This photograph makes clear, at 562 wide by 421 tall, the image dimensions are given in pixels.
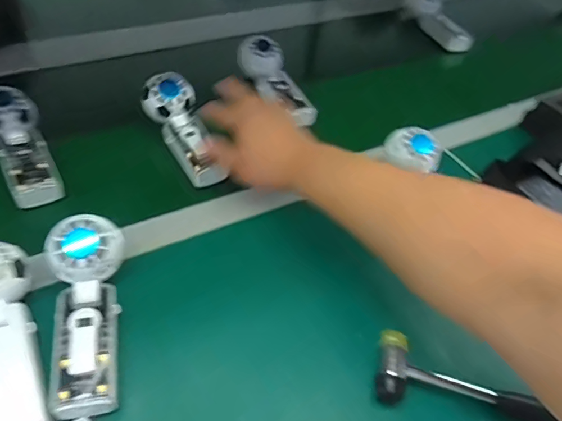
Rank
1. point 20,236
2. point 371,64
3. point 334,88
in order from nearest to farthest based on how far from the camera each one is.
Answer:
point 20,236 < point 334,88 < point 371,64

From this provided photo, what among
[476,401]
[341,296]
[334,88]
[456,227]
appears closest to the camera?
[456,227]

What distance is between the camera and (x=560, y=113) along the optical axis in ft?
2.08

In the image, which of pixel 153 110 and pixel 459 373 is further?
pixel 153 110

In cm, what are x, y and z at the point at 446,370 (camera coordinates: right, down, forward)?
(15.5, 15.1, 42.8)

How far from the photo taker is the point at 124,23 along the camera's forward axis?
1147mm

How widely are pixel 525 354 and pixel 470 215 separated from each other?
0.10 meters

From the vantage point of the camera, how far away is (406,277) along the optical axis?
0.38m

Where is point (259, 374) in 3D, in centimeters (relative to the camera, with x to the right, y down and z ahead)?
(-1.9, 14.3, 38.4)

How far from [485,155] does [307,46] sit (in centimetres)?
92.4

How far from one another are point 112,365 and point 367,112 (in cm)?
88.8

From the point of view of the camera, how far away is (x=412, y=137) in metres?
0.54

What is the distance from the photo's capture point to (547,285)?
293 mm

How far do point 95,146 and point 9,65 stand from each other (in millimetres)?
266

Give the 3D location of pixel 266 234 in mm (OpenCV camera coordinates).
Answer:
(-16, 24, 451)

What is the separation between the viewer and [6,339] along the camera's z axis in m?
0.34

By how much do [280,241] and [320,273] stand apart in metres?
0.05

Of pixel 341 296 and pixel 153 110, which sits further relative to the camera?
pixel 153 110

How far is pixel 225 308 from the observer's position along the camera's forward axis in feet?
1.34

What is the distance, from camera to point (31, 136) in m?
0.51

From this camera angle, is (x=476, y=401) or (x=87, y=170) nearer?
(x=476, y=401)

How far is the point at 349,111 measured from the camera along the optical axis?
1114mm

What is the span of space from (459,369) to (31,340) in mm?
378
